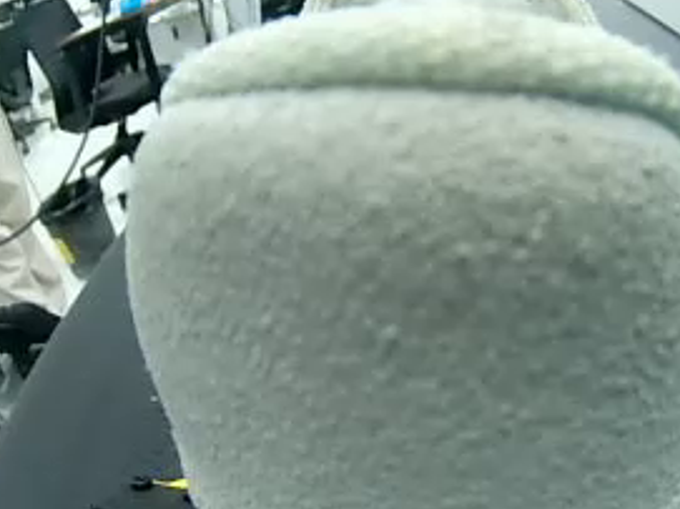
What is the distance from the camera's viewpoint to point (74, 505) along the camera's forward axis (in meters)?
0.145

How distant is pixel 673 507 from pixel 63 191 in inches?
78.47

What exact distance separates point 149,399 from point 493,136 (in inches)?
6.62

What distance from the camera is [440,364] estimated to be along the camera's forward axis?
0.145 ft

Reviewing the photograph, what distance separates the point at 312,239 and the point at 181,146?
0.63 inches

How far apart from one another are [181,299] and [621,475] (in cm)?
4.7

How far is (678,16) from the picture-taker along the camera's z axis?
15.54 inches

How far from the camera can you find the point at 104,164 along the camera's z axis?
2.222 metres

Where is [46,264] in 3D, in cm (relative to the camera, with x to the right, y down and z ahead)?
(-94.7, 2.2, 150.5)

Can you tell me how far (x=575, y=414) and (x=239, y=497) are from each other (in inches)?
1.54

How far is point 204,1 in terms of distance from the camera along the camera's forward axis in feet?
6.605

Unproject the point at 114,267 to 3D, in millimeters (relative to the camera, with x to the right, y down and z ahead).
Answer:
(-117, 5, 255)

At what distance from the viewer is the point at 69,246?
1.644 meters

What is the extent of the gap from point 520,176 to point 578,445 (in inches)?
1.01

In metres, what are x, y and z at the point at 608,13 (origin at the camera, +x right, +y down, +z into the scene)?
(0.281, -0.276, 0.493)

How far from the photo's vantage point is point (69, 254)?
166.5 cm

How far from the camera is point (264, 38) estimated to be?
0.153 ft

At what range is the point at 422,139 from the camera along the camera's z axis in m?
0.042
